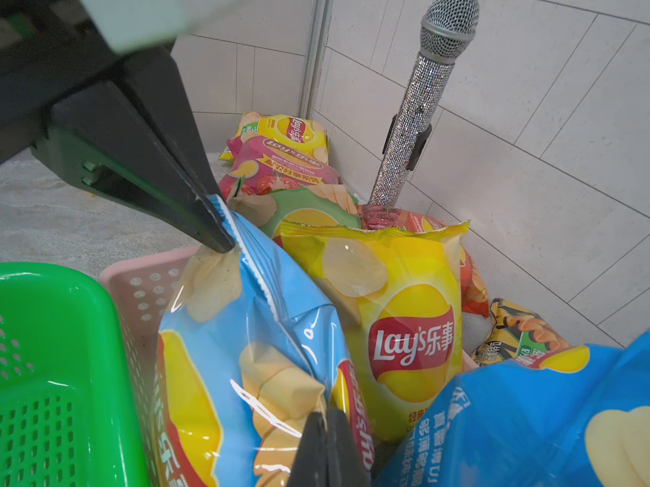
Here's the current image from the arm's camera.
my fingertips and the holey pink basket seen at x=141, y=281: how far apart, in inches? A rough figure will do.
9 inches
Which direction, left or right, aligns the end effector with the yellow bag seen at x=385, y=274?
Right
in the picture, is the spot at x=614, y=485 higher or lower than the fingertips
Lower
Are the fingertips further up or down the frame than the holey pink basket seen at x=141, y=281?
Down
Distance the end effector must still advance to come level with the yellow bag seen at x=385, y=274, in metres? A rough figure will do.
0.09 metres
